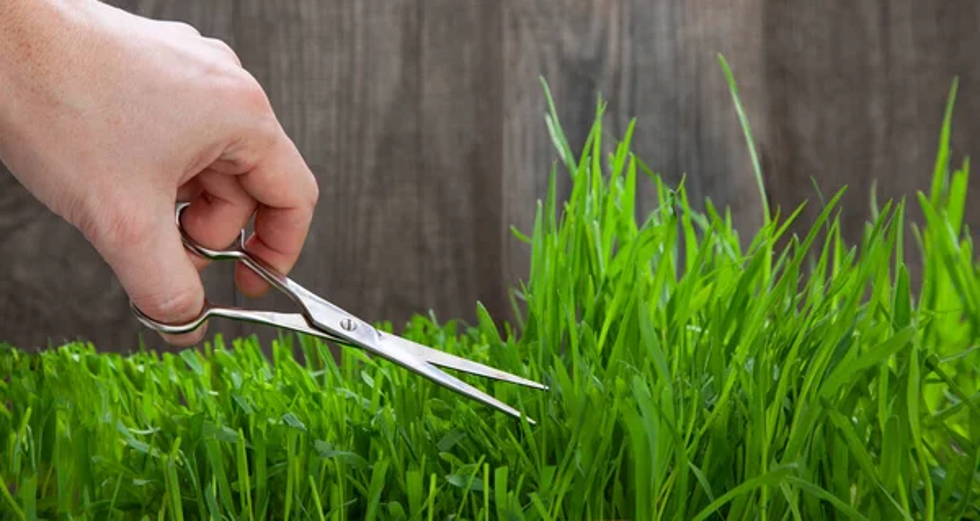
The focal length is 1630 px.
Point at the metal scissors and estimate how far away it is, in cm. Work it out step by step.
Position in the image: (334, 327)
Edge pixels: (131, 304), (546, 389)
Apparent span = √((546 - 131)² + (389 - 304)²) = 424 px
Physical span ≈ 16.0 cm
Distance from the camera = focal length × physical span / apparent span = 1630 × 16.0 / 424 = 61.5 cm
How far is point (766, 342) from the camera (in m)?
0.58
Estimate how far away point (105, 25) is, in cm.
57.5
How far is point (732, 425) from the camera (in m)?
0.57
